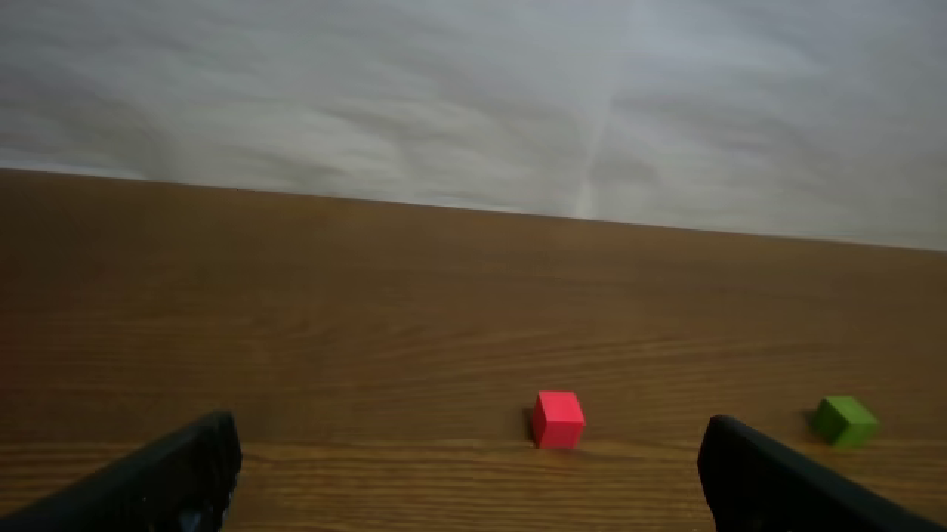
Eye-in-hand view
Question: In this image, is the green cube @ 844,420 less than 50 cm from the tips of the fingers?
Answer: Yes.

Question: Align with the red cube @ 557,415: left or right?
Answer: Right.

Question: Quick check: fingertips to the red cube @ 557,415, along the approach axis, how far?
Answer: 16.9 cm.

